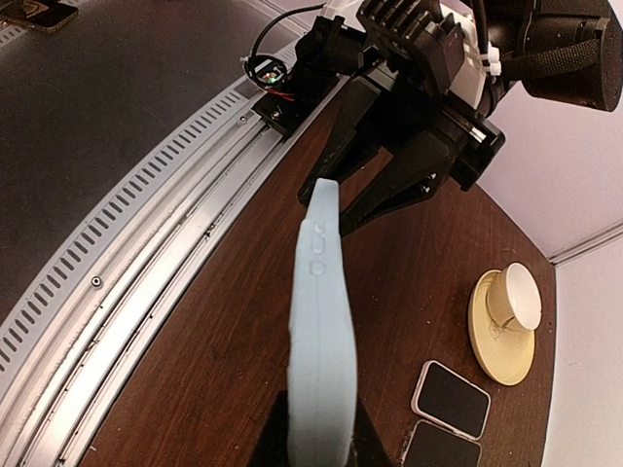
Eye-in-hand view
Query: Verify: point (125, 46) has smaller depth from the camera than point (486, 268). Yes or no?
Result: Yes.
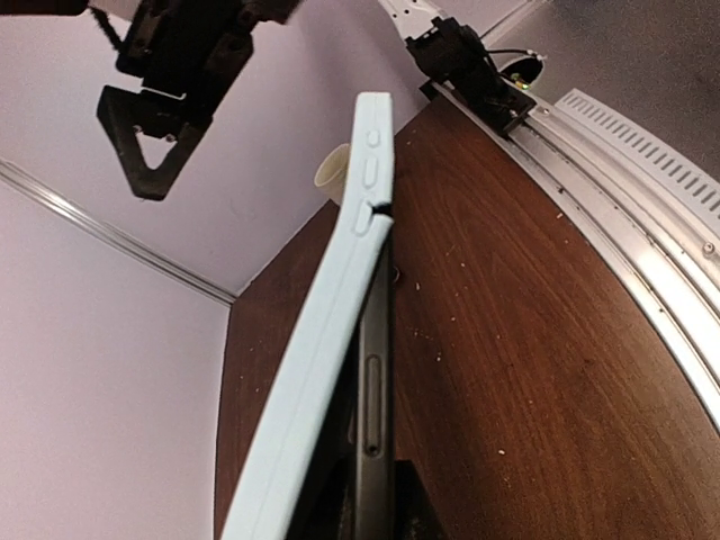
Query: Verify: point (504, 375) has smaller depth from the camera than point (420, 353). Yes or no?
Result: Yes.
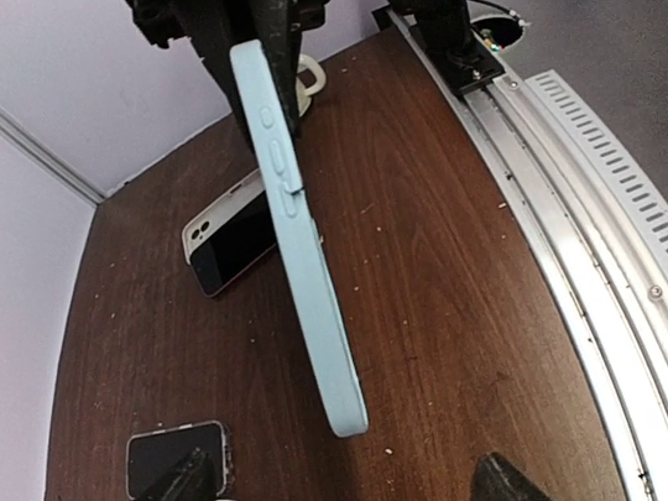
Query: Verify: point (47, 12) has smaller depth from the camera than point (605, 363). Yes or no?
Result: No.
